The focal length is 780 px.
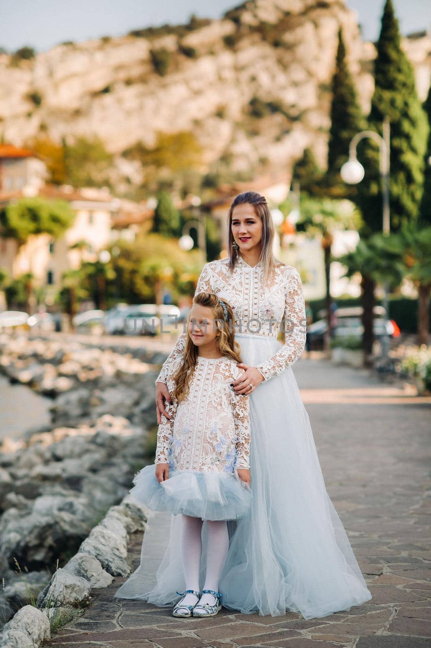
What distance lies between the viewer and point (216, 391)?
395cm

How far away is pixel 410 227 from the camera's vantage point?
19016 millimetres

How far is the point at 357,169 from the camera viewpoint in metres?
17.7

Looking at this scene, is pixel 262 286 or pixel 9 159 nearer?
pixel 262 286

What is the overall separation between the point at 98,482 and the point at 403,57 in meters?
19.8

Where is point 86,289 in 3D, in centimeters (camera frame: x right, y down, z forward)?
(-880, -237, 5350)

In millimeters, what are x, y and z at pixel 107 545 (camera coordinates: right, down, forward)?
(-681, 1402, 4949)

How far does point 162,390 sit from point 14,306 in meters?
56.0

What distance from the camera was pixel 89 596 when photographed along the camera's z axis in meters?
4.24

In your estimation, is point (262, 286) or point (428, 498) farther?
point (428, 498)

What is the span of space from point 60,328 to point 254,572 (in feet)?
157

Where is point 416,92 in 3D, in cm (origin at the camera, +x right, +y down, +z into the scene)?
(648, -746, 2523)

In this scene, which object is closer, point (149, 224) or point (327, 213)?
point (327, 213)

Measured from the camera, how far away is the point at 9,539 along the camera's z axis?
7461 millimetres

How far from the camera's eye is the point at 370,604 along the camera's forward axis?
403 cm

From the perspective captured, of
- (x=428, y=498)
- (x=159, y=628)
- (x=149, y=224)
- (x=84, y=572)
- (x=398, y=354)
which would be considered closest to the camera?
(x=159, y=628)

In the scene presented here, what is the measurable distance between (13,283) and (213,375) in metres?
55.3

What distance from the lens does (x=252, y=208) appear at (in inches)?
162

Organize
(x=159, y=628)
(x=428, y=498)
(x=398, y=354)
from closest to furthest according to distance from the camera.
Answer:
(x=159, y=628)
(x=428, y=498)
(x=398, y=354)

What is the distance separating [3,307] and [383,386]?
45.3 meters

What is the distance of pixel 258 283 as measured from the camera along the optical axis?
4.17 metres

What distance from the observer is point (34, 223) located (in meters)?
62.6

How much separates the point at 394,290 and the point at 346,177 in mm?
19467
